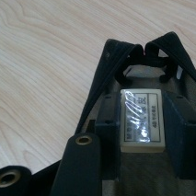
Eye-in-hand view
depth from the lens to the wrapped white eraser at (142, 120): 100 millimeters
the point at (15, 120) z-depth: 225 millimeters
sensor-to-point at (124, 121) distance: 101 millimeters
